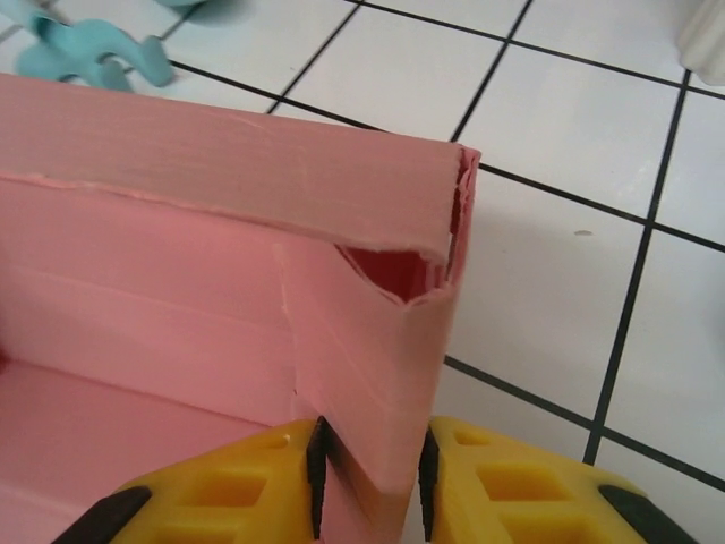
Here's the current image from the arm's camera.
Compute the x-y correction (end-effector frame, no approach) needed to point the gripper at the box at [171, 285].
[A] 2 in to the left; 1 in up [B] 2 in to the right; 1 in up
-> A
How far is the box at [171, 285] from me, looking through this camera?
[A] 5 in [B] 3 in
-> A
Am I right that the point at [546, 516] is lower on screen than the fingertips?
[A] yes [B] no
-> A
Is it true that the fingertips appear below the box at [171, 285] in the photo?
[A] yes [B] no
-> A
